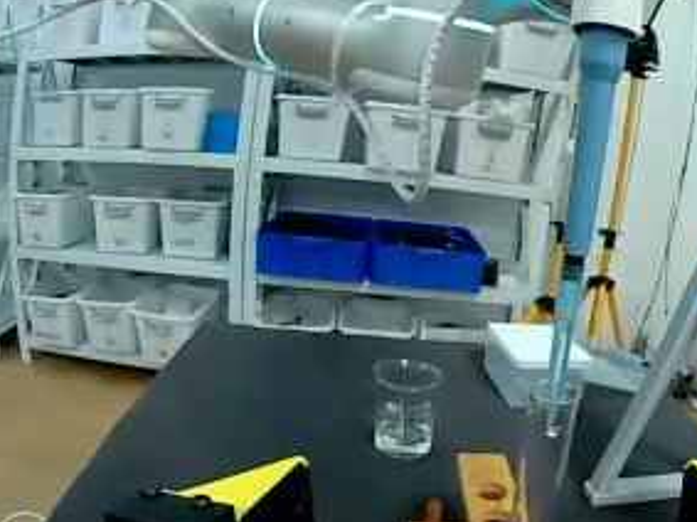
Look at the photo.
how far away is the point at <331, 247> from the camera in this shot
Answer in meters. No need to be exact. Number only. 1.9
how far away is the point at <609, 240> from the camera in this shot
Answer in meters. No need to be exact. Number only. 1.9
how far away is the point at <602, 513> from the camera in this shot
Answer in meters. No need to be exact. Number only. 0.4
